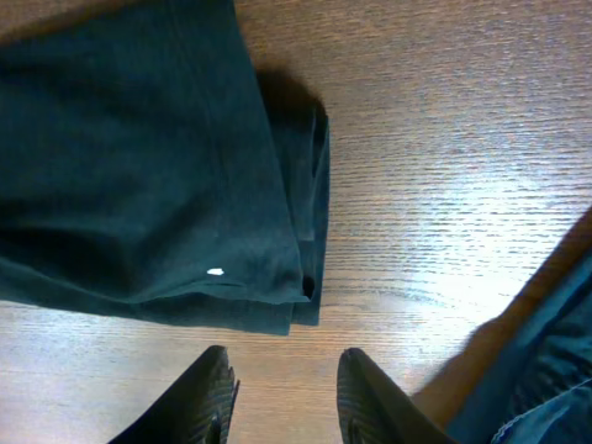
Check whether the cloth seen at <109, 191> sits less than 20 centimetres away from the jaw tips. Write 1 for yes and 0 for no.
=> 1
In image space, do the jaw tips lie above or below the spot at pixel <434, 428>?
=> above
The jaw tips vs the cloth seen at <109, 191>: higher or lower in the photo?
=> lower
